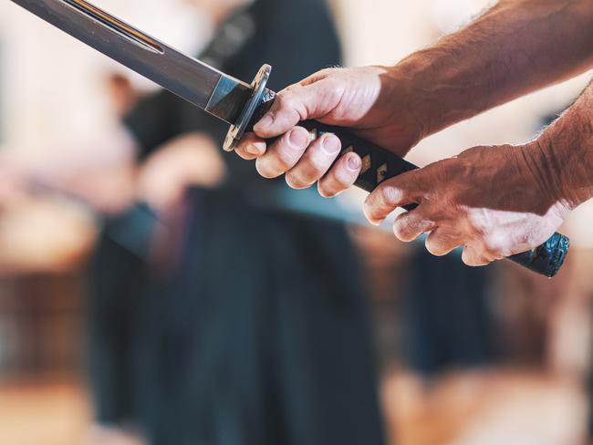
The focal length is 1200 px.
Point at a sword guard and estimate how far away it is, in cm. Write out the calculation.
Location: (250, 108)
Endpoints: (227, 150), (271, 67)
Span in the image = √((271 − 227)² + (150 − 67)²) = 94 px
Physical span ≈ 7.0 cm
Depth = focal length × physical span ÷ span in the image = 1200 × 7.0 ÷ 94 = 89.4 cm
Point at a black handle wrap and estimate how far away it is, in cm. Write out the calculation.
Location: (396, 165)
Endpoints: (265, 102), (560, 263)
Span in the image = √((560 − 265)² + (263 − 102)²) = 336 px
Physical span ≈ 26.8 cm
Depth = focal length × physical span ÷ span in the image = 1200 × 26.8 ÷ 336 = 95.7 cm
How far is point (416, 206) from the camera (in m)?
0.967
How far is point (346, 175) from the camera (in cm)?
93.5
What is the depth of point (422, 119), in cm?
98.5
